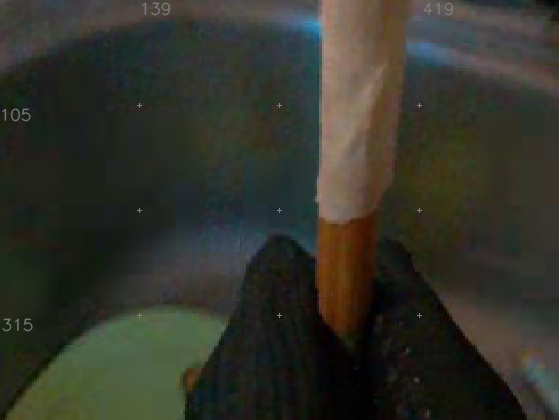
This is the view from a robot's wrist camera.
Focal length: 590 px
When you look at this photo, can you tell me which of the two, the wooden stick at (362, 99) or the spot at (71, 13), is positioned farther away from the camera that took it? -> The spot at (71, 13)
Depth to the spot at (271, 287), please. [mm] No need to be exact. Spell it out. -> Seventy-five millimetres
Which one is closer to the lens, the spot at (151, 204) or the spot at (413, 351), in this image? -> The spot at (413, 351)
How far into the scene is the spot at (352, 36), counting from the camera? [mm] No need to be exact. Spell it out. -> Sixty-five millimetres
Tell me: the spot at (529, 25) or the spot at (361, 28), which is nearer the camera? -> The spot at (361, 28)
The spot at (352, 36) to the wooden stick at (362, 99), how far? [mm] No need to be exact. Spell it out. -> Seven millimetres
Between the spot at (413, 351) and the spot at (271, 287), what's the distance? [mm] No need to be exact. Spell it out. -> Twenty millimetres
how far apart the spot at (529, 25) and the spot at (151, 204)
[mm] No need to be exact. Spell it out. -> Two hundred forty-two millimetres
